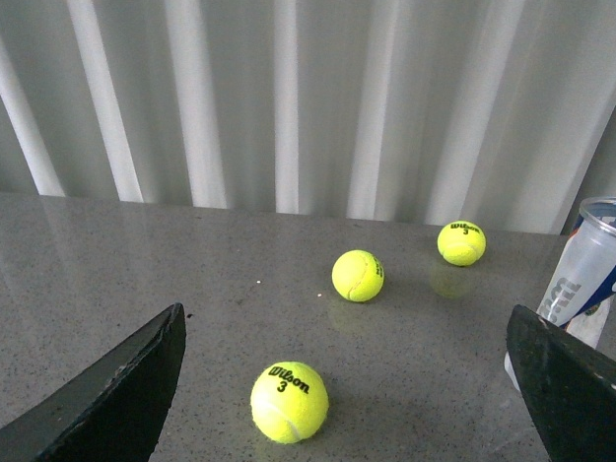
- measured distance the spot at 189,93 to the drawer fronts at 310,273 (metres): Not in the image
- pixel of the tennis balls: 289,402
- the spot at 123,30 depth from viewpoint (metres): 0.59
